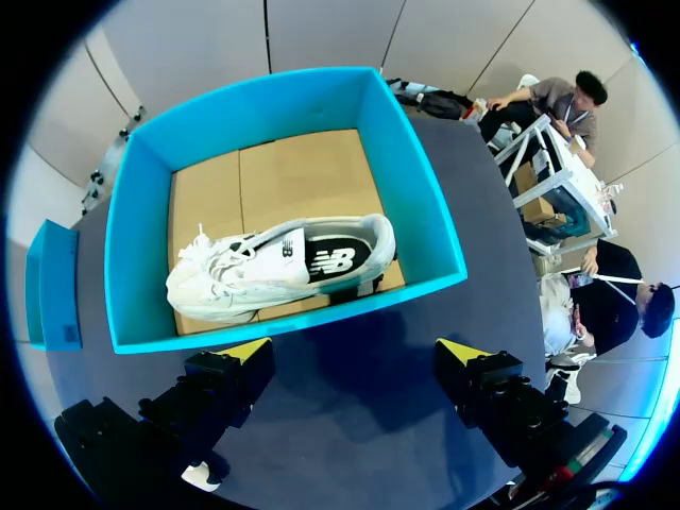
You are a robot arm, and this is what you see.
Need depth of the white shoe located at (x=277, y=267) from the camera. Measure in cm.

approx. 19.3 cm

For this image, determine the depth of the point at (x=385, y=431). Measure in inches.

approx. 10.7 in

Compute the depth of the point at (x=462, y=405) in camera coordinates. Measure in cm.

approx. 6.8 cm

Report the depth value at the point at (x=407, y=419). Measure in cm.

approx. 28.2 cm

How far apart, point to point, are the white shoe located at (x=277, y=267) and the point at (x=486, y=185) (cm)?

approx. 42.7 cm

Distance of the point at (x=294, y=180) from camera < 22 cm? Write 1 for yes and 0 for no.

0

